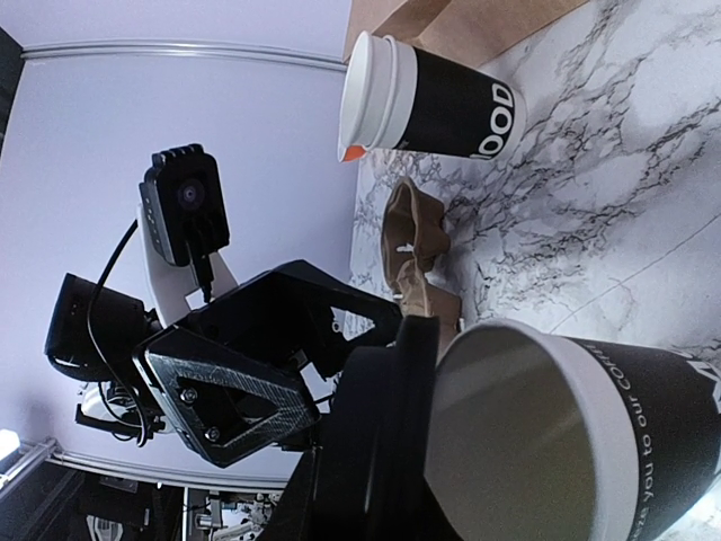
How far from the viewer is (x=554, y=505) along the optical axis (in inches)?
4.44

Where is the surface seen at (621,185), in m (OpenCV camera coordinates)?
(0.142, -0.043, 0.167)

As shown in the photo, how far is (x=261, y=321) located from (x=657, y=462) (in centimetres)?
18.3

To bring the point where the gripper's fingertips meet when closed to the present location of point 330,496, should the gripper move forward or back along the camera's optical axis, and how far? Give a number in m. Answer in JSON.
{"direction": "back", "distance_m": 0.032}

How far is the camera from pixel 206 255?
18.9 cm

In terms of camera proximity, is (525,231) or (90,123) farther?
(90,123)

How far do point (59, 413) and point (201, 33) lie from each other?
979 millimetres

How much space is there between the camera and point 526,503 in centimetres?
11.8

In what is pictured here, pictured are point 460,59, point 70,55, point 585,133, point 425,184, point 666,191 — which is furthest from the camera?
point 70,55

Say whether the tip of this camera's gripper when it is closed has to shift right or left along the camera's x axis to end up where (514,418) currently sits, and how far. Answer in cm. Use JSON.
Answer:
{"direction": "right", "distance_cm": 5.8}

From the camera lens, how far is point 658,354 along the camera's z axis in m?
0.10

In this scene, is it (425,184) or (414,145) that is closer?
(414,145)

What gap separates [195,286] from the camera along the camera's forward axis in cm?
19.8

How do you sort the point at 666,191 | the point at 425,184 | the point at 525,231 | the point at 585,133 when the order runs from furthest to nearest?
the point at 425,184 → the point at 525,231 → the point at 585,133 → the point at 666,191

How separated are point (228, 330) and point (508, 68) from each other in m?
0.29

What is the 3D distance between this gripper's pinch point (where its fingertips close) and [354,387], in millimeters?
32

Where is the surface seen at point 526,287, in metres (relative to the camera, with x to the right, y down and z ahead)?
(0.119, 0.014, 0.247)

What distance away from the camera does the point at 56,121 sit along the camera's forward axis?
2.383 feet

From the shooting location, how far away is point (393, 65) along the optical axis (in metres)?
0.22

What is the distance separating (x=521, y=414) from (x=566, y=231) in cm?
13.3

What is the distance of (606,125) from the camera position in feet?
0.58

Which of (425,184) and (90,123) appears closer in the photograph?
(425,184)

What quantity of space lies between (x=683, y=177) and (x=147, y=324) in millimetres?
310

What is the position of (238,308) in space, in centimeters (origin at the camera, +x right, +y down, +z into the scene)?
(-5.7, 2.1, 19.0)

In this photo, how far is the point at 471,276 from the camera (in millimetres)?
325

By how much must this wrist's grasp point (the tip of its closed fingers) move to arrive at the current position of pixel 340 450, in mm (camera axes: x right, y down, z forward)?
(-3, -18, -27)

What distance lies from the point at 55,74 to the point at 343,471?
113.9 centimetres
